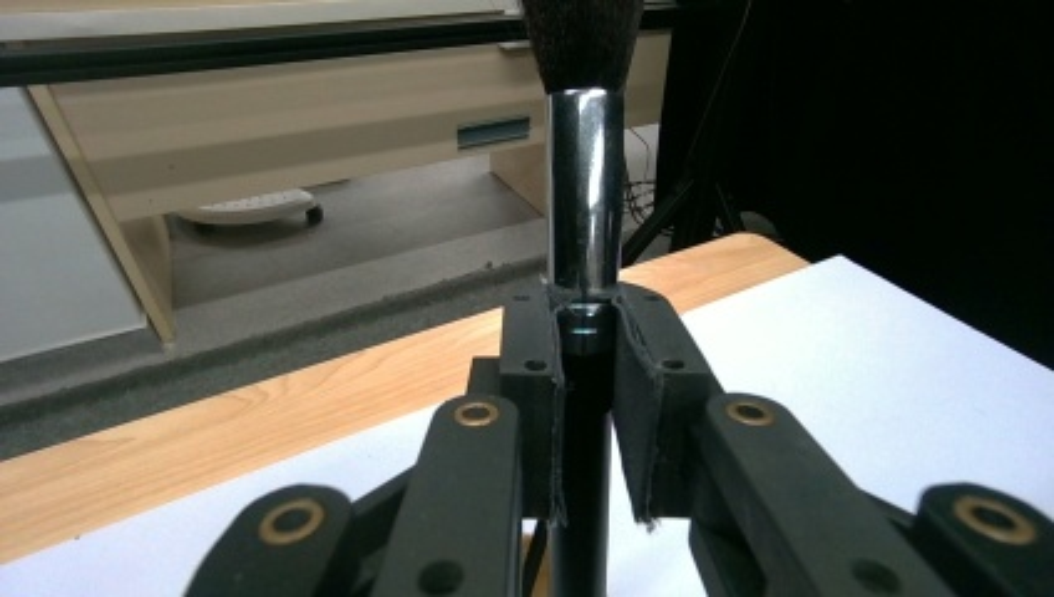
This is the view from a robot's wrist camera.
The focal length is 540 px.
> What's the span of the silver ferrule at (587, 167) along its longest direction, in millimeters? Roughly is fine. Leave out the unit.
39
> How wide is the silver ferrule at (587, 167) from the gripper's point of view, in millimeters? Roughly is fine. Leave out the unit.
11
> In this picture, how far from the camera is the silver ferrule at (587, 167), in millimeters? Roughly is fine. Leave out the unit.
79
